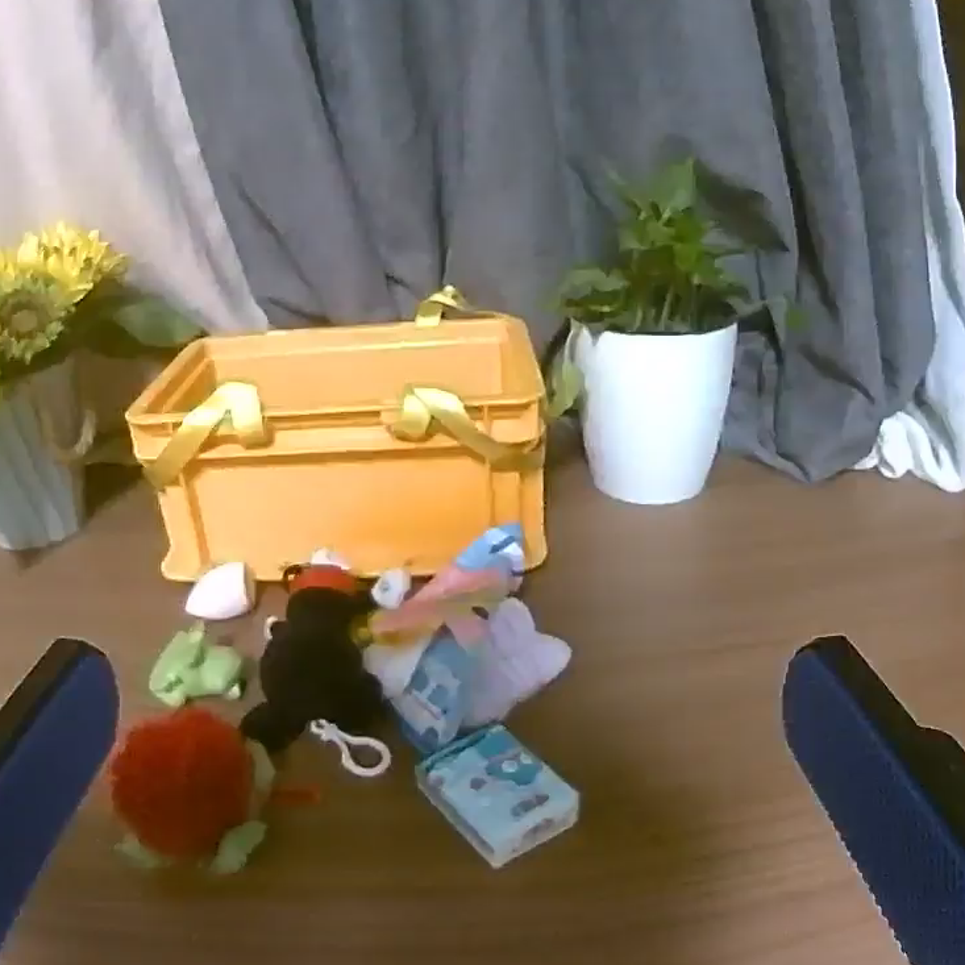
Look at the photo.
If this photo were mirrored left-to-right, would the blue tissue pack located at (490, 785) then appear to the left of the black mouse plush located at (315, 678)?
yes
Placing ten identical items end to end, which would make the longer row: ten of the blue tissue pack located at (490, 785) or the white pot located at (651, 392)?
the white pot
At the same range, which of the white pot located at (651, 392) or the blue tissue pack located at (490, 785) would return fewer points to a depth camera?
the blue tissue pack
